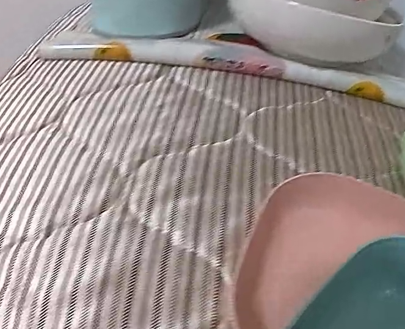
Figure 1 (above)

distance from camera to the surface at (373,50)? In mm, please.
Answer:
Around 338 millimetres.
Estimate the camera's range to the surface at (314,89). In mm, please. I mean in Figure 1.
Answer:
Around 350 millimetres.
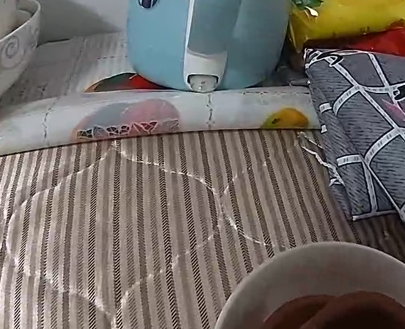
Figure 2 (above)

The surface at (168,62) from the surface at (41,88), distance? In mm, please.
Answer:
Around 130 millimetres.
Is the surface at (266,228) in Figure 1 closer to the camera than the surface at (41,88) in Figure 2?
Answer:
Yes.
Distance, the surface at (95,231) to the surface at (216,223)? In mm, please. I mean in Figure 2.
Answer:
Around 79 millimetres.
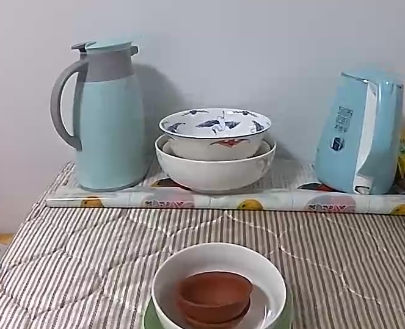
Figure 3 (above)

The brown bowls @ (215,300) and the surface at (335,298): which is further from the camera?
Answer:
The surface at (335,298).
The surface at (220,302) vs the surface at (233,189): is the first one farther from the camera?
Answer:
No.
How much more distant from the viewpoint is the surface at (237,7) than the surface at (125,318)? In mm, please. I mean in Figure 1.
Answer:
Around 168 millimetres.
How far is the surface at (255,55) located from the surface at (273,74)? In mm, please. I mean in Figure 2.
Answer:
Around 47 millimetres.
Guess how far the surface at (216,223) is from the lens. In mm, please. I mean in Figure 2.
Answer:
Around 242 millimetres.
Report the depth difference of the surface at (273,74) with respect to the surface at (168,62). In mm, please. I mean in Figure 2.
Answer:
Around 46 millimetres.
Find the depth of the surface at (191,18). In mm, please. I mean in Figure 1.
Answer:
Around 412 millimetres.
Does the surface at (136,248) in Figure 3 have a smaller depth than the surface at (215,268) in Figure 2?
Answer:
No.
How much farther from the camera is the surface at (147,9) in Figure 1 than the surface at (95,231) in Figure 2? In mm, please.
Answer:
142 millimetres.
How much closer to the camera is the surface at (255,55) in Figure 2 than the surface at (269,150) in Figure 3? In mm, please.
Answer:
316 millimetres.
